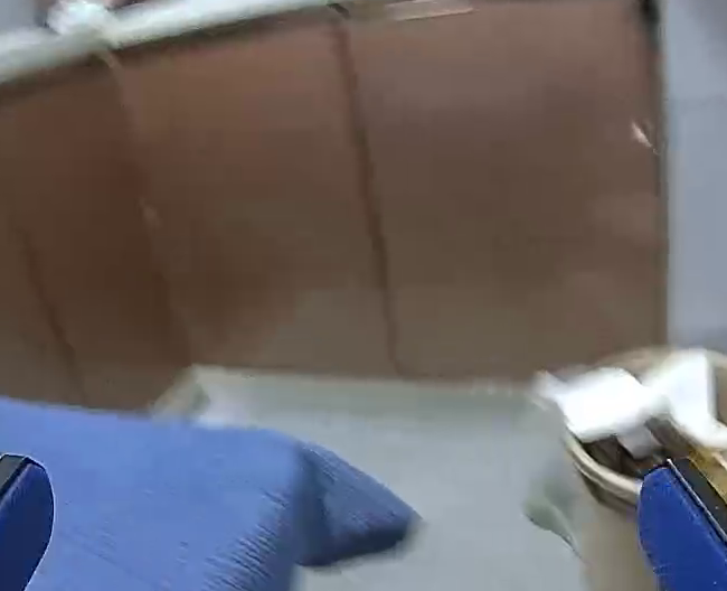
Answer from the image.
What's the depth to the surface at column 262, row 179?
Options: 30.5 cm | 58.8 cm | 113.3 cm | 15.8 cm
113.3 cm
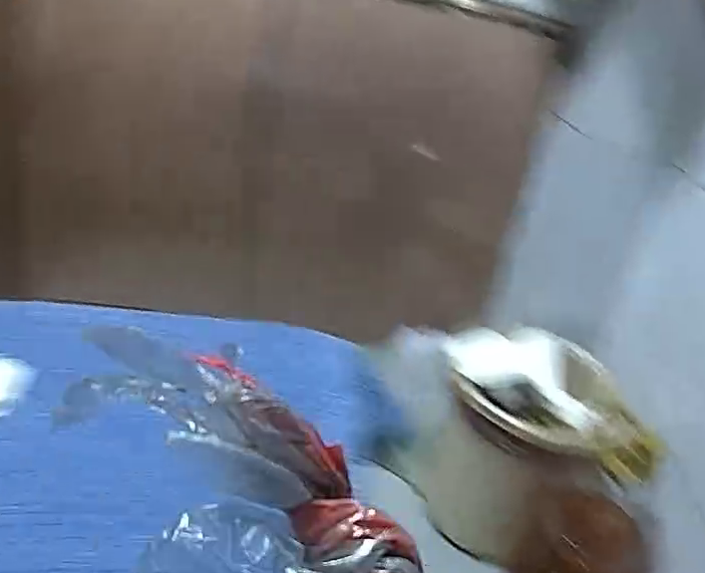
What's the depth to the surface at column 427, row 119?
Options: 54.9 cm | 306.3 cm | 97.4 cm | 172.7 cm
97.4 cm
